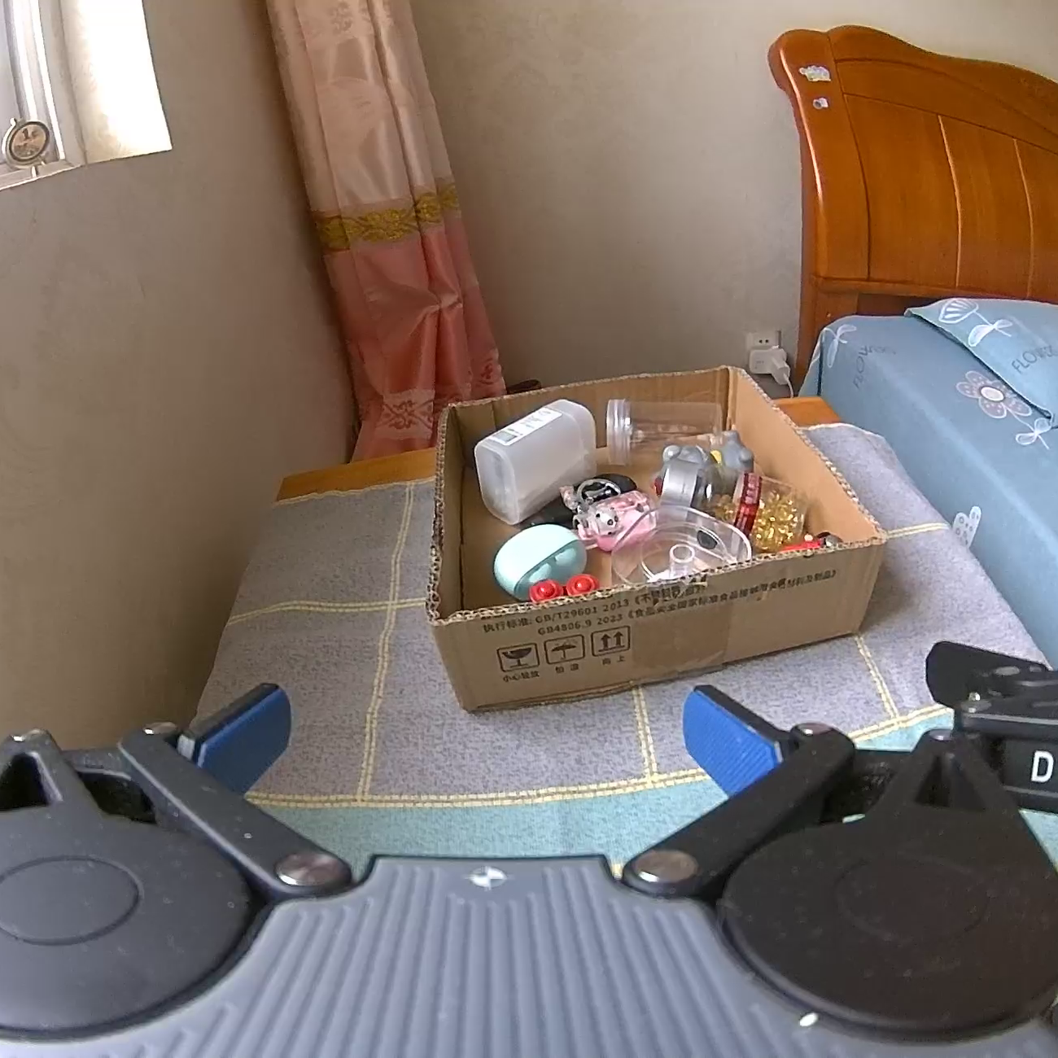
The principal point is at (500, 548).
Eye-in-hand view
Question: The camera defines the axes x forward, y right, z up. What's the position of the white bottle relative to it in cm?
Answer: 41.7, 3.7, 6.4

